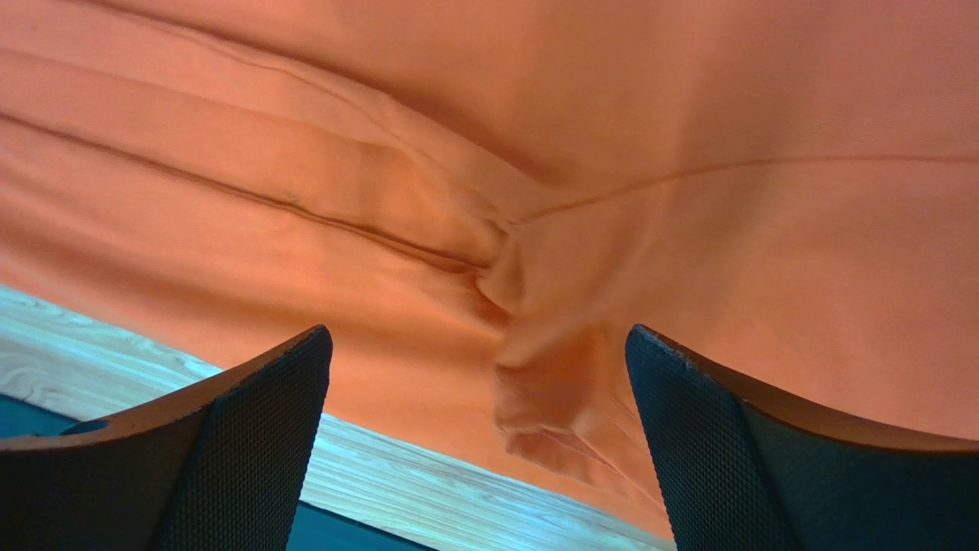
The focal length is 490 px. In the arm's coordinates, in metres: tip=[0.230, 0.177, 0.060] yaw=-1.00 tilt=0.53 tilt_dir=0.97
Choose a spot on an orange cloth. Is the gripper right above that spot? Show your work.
Orange cloth: at (477, 180)
Spot straight below the gripper: (508, 274)
Error right in the picture ≈ -0.013 m
Error up in the picture ≈ 0.036 m
Picture right, in the arm's axes = (cos(yaw), sin(yaw)) = (cos(-1.00), sin(-1.00)) = (0.540, -0.841)
Picture up, in the arm's axes = (-sin(yaw), cos(yaw)) = (0.841, 0.540)
Move = error right × picture right + error up × picture up = -0.013 × (0.540, -0.841) + 0.036 × (0.841, 0.540) = (0.023, 0.030) m
Target = tip + move = (0.230, 0.177) + (0.023, 0.030) = (0.253, 0.207) m
Distance to move = √(0.023² + 0.030²) = 0.038 m
Lined up (within 0.02 m)? 0.038 ≥ 0.02, so no
